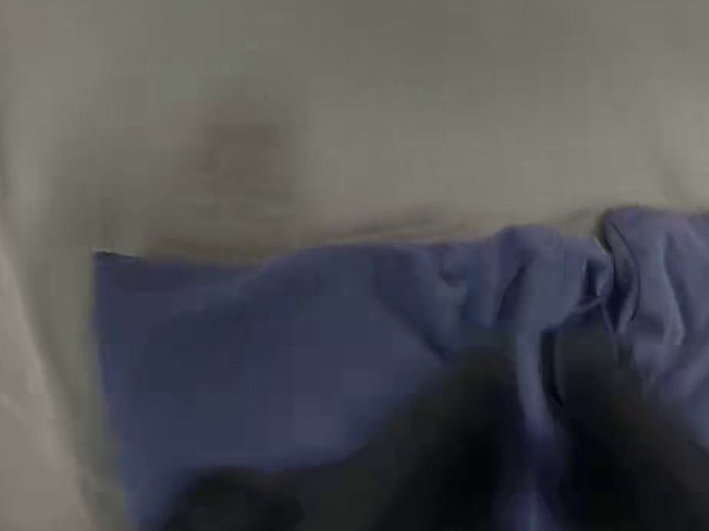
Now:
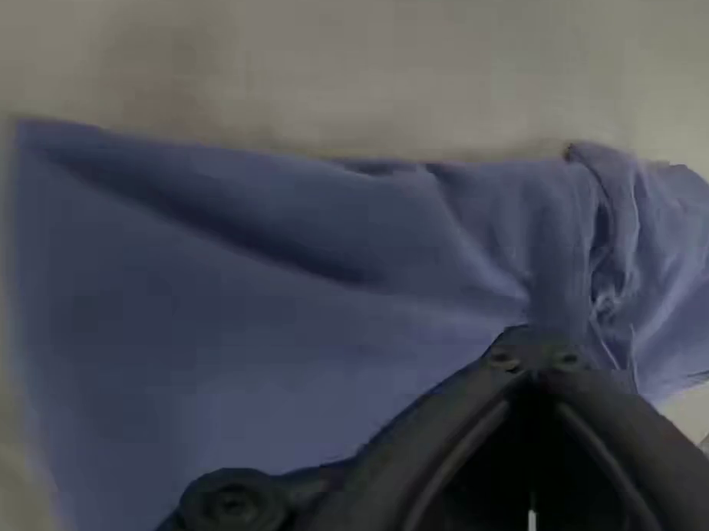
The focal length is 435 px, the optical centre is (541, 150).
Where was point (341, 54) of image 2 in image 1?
[375, 163]
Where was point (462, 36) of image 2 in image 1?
[486, 126]
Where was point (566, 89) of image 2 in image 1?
[596, 156]
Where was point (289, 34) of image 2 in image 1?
[328, 152]
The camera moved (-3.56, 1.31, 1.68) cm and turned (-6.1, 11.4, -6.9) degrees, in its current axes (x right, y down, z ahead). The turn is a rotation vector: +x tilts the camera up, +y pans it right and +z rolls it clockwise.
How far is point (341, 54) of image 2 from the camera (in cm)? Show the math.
Same point in image 1: (375, 163)
Lens distortion: too large to triangulate
Depth ≈ 16.3 cm
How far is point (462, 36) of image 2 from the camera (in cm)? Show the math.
Same point in image 1: (486, 126)
Lens distortion: small
With the camera's turn undone = (486, 126) rotated by (6.1, -11.4, 6.9) degrees = (400, 65)
Disparity in x = 400 − 462 = -62 px
Pixels from centre = 400 − 541 = -141 px
Depth = (focal length × move right − pixels from centre × move ahead) / disparity = (435 × (-3.56) − (-141) × 1.68) / (-62) = (-1548.6 − (-236.88)) / (-62) = -1311.72 / (-62) = 21.2 cm
